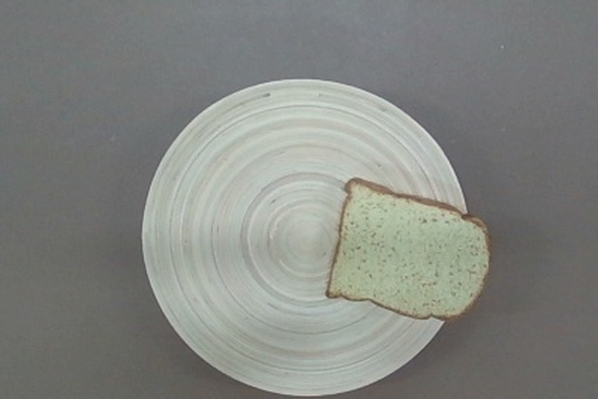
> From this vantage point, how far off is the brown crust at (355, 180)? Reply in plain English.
Depth: 21.0 inches.
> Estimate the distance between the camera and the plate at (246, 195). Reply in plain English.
Close to 21.5 inches.
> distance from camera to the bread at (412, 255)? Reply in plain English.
Depth: 21.0 inches.
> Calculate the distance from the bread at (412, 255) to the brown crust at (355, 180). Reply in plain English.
Roughly 3.4 inches.
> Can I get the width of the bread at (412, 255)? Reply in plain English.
I'd say 5.5 inches.
